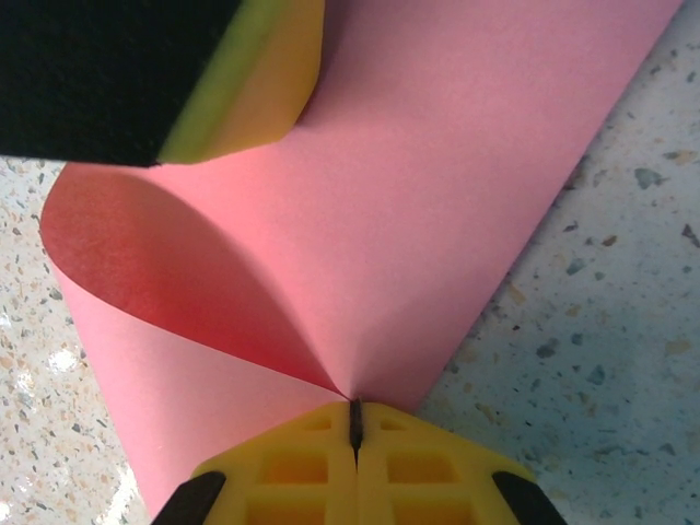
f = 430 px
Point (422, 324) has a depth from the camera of 3.3 inches.
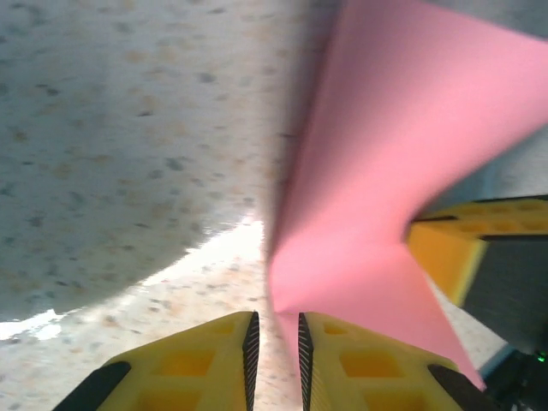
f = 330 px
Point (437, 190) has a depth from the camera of 6.9 inches.
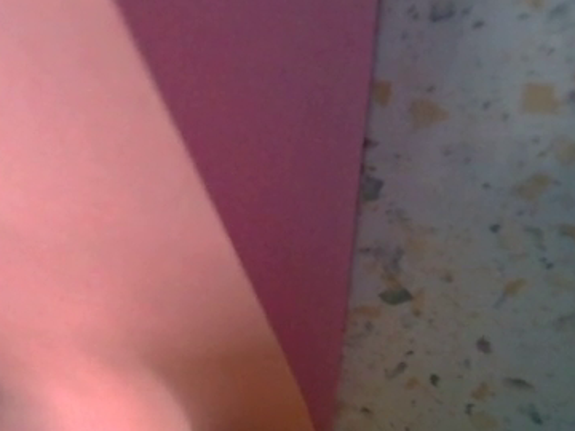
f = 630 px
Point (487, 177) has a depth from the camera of 2.3 inches.
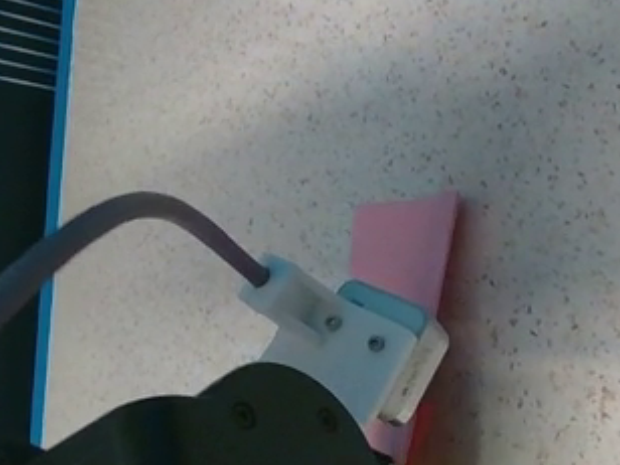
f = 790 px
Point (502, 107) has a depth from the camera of 13.8 inches.
